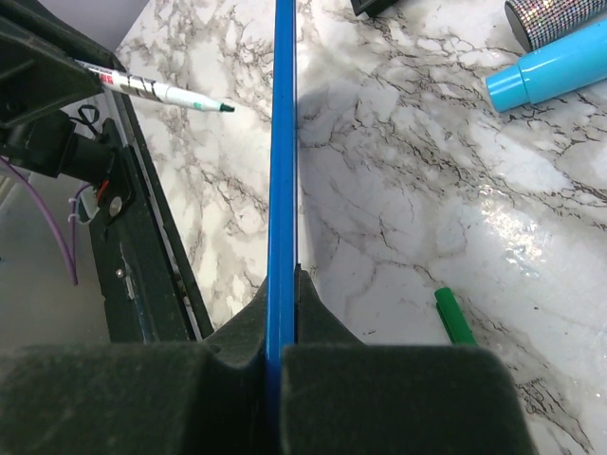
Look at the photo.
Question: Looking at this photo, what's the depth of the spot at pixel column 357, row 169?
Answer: Maybe 31.5 centimetres.

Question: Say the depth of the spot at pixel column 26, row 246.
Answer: Around 69.4 centimetres.

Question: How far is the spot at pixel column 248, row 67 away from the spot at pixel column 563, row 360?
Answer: My estimate is 40.7 centimetres.

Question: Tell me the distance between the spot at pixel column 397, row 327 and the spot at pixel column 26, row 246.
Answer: 73.4 centimetres or so.

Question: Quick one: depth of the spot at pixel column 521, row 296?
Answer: It's 22.5 centimetres away.

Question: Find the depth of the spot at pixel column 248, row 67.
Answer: Maybe 43.4 centimetres.

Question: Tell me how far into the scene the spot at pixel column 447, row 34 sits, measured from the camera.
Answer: The camera is 29.6 centimetres from the spot at pixel column 447, row 34.

